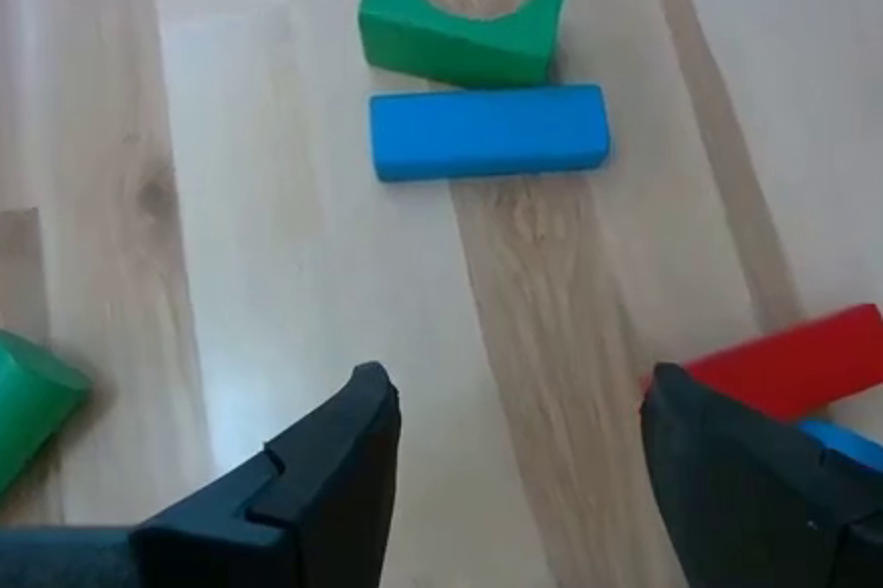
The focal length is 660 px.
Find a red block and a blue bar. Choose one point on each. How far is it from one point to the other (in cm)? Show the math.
Red block: pixel (821, 361), depth ≈ 19.7 cm
Blue bar: pixel (448, 135), depth ≈ 20.4 cm
Difference in the image plane ≈ 13.3 cm
Depth difference = 20.4 - 19.7 = 0.7 cm
Total distance = √(difference in the image plane² + depth difference²) = √(13.3² + 0.7²) = 13.3 cm
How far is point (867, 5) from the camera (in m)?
0.242
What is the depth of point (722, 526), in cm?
7.8
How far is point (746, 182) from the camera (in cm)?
22.4
